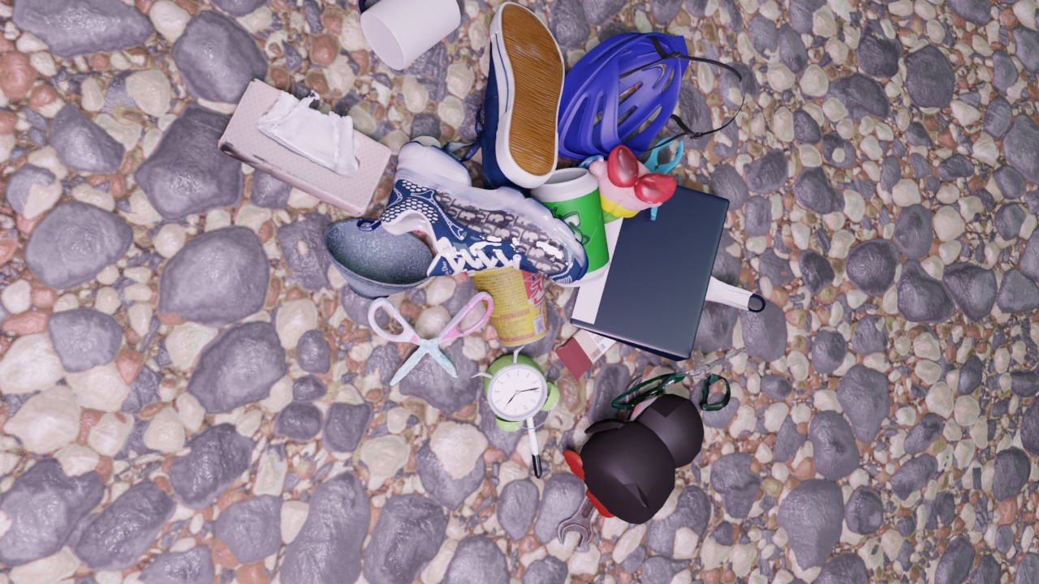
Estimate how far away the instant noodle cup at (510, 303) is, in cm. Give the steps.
Edge pixels: (509, 268), (509, 348)
Physical span ≈ 10.4 cm
Span in the image = 348 − 268 = 80 px
Focal length ≈ 740 px
Depth = focal length × physical span / span in the image = 740 × 10.4 / 80 = 96.2 cm
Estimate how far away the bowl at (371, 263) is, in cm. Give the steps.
Edge pixels: (324, 249), (428, 276)
Physical span ≈ 12.9 cm
Span in the image = √((428 − 324)² + (276 − 249)²) = 107 px
Depth = focal length × physical span / span in the image = 740 × 12.9 / 107 = 89.2 cm
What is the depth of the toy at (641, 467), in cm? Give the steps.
Edge pixels: (589, 502), (691, 400)
Physical span ≈ 19.4 cm
Span in the image = √((691 − 589)² + (502 − 400)²) = 144 px
Depth = focal length × physical span / span in the image = 740 × 19.4 / 144 = 99.7 cm
